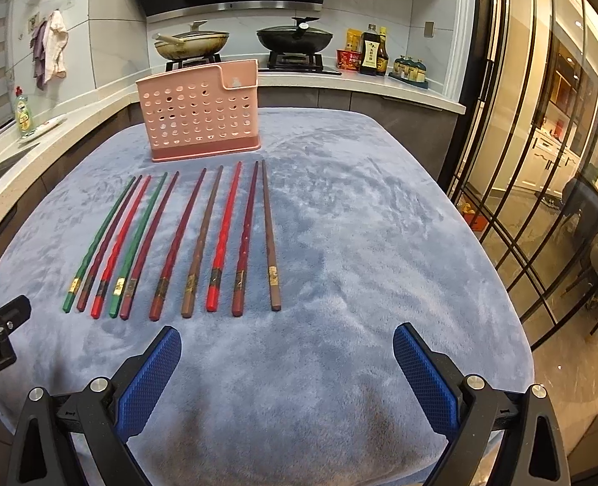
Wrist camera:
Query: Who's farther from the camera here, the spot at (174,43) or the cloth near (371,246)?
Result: The spot at (174,43)
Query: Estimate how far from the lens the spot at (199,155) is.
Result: 38.1 cm
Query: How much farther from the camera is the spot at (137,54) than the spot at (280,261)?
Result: 63.4 cm
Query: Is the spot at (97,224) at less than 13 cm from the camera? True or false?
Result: False
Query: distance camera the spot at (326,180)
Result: 33.5 cm
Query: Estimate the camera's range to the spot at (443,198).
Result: 32.8 cm
